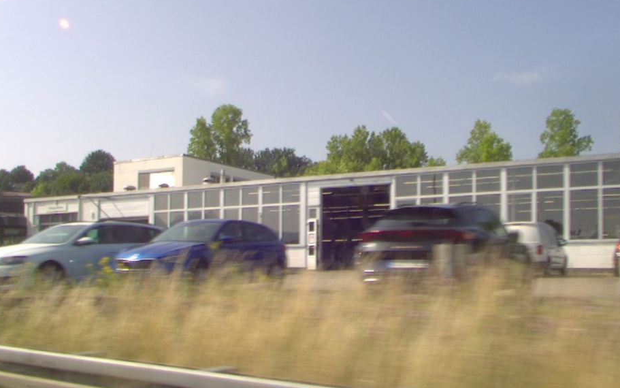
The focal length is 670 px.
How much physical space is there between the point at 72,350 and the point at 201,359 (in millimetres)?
1168

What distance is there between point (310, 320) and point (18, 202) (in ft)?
150

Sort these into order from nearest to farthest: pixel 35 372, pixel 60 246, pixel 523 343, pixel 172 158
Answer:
pixel 35 372
pixel 523 343
pixel 60 246
pixel 172 158

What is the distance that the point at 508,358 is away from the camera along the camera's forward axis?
15.5 feet

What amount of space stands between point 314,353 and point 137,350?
2020 mm

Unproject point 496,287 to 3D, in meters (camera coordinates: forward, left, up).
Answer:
(5.30, -1.49, -0.72)

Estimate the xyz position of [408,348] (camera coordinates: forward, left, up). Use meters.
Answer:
(5.13, -0.76, -1.16)

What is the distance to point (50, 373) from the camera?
473cm

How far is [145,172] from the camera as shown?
64.0 metres

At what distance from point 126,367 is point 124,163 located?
63232 mm

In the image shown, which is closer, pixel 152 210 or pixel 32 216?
pixel 152 210

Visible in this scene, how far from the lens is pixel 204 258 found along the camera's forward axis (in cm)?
1187

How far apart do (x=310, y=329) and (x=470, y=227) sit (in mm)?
4101

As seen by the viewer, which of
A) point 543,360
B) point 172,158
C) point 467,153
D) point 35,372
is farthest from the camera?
point 467,153

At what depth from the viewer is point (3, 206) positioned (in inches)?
1792

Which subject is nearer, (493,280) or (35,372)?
(35,372)

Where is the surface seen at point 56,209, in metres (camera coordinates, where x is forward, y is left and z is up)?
(42.80, 16.21, -1.02)

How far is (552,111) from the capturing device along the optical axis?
251 ft

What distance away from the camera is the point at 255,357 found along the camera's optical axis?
4.54m

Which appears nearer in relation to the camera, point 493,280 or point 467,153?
point 493,280

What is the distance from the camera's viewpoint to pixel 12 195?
46.0 meters

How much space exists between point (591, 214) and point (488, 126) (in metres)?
33.2

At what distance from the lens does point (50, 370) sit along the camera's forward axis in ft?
15.2
